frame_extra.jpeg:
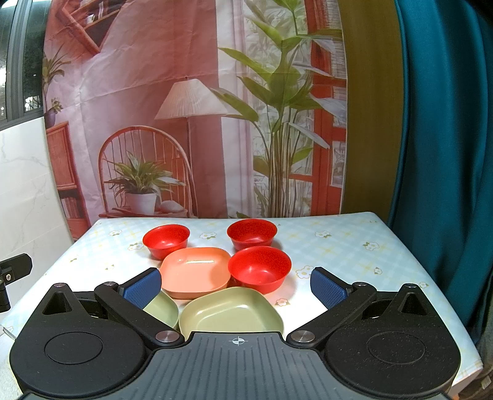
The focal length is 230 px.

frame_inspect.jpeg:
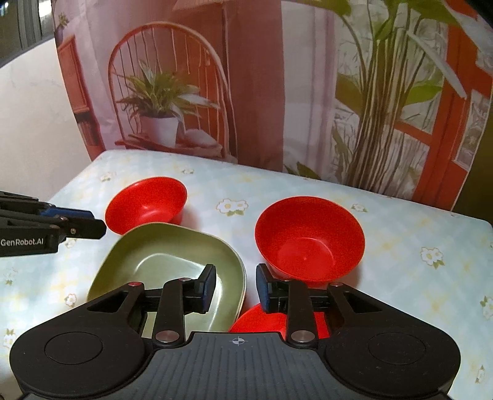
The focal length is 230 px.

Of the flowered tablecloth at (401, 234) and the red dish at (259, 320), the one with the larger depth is the flowered tablecloth.
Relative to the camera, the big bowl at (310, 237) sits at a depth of 27.7 cm.
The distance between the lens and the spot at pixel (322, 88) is 33.2 cm.
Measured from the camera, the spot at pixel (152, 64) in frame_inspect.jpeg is 43.5 cm away.
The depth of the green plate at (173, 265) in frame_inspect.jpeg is 24.9 cm.
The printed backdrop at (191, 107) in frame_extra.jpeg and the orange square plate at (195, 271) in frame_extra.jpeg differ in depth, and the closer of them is the orange square plate.
